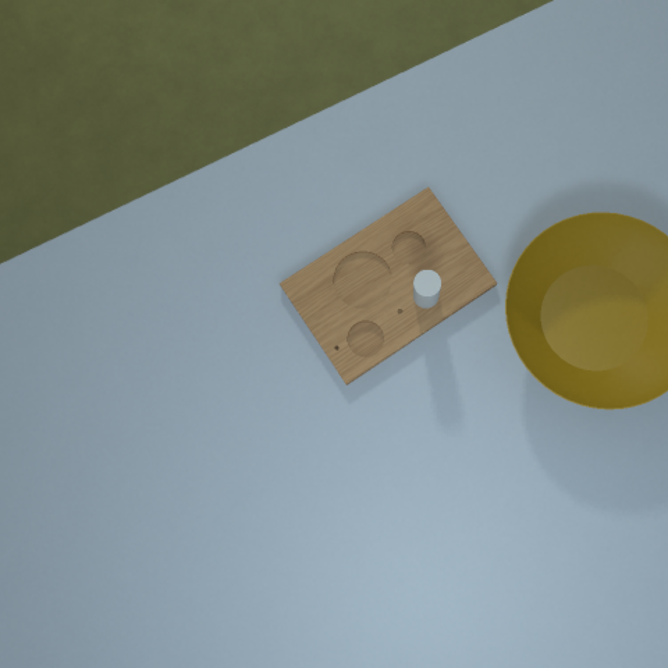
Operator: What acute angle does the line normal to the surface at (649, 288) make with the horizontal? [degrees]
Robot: roughly 47°
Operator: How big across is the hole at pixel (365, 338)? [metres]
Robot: roughly 0.034 m
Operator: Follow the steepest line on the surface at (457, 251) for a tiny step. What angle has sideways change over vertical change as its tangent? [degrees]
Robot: roughly 90°
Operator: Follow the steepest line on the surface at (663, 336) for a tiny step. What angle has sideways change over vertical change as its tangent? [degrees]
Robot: roughly 45°
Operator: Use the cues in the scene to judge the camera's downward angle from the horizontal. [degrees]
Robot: roughly 79°
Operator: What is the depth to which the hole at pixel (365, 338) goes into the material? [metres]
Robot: roughly 0.006 m
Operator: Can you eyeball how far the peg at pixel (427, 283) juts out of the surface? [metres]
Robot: roughly 0.051 m
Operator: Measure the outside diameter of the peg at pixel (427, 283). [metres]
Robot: roughly 0.024 m
